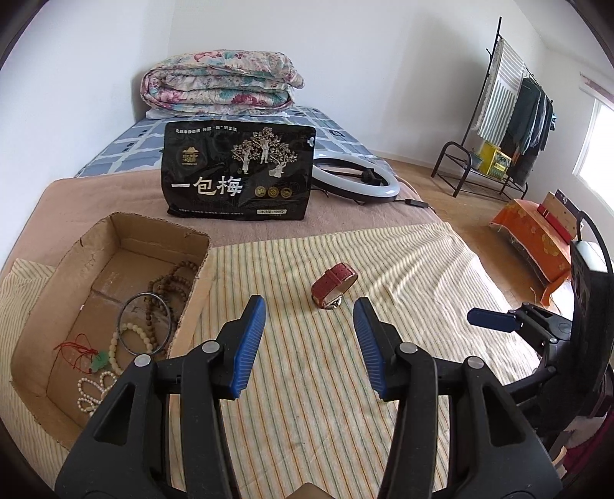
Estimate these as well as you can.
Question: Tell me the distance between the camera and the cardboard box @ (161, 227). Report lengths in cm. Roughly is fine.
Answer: about 24 centimeters

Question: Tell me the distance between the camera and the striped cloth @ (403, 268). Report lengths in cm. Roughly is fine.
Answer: about 35 centimeters

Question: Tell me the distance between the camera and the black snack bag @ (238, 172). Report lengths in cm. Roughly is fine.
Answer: about 34 centimeters

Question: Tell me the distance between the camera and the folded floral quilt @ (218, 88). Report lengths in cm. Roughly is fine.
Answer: about 83 centimeters

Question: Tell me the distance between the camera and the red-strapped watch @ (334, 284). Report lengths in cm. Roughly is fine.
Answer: about 24 centimeters

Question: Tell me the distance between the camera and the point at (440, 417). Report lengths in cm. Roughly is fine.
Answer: about 18 centimeters

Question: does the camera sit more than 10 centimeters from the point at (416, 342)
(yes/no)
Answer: yes

